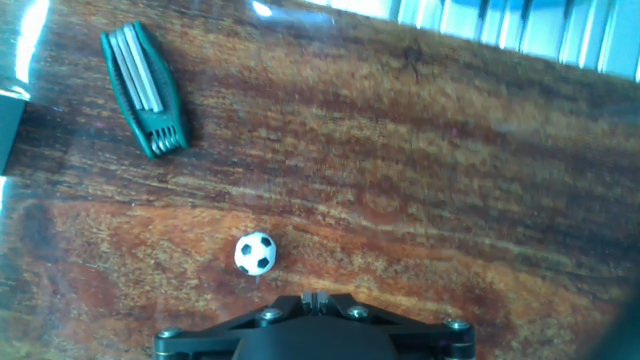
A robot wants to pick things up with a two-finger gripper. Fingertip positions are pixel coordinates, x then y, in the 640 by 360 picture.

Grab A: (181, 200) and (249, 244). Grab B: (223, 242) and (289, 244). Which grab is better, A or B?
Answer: B

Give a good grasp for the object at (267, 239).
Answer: [[227, 239], [287, 260]]

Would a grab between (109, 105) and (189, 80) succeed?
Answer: Yes

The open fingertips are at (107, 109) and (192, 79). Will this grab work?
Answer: Yes

